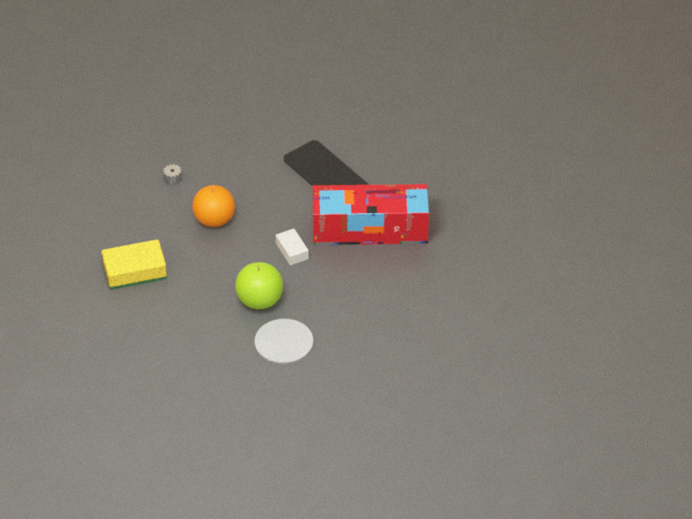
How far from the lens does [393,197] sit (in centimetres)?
338.7

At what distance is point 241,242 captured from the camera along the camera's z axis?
134.44 inches

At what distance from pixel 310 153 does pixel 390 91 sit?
232 mm

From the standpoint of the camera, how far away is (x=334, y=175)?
138.57 inches

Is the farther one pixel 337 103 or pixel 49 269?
pixel 337 103

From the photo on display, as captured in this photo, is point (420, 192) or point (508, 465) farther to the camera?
point (420, 192)

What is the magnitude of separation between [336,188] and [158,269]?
0.335 meters

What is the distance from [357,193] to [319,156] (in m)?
0.189

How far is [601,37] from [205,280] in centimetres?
96.5

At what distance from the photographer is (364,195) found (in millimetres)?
3389

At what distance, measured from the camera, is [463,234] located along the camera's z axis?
3.430 meters

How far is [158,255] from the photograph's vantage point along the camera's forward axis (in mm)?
3343

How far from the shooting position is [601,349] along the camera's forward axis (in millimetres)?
3247

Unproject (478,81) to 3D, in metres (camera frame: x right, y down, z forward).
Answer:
(0.246, -0.330, 3.709)

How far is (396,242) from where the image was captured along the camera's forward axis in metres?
3.410

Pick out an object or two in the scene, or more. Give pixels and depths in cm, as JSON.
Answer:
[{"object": "sponge", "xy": [134, 264], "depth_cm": 332.7}, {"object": "phone", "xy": [321, 166], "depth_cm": 353.6}]

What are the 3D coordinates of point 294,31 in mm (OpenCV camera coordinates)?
(-98, -436, 3810)
